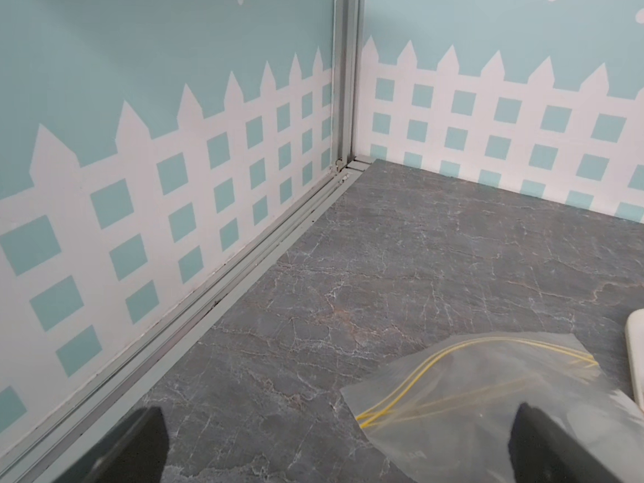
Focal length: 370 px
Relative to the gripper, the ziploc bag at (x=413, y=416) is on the right.
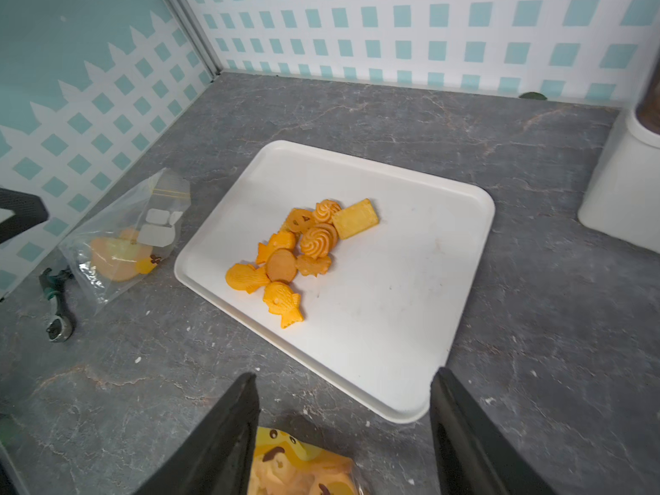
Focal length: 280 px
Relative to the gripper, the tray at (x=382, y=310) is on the right.
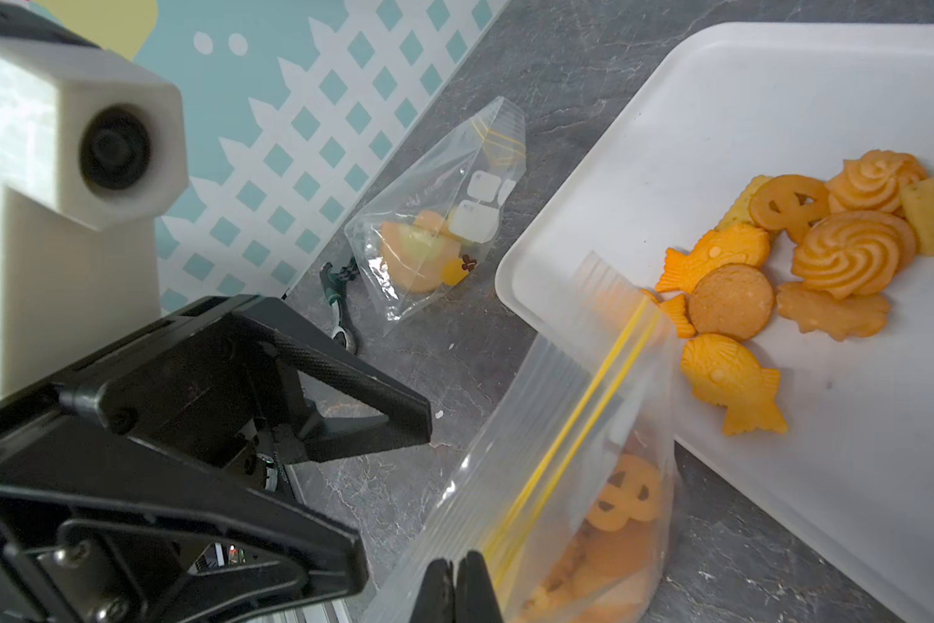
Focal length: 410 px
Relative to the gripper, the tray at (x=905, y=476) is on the right.
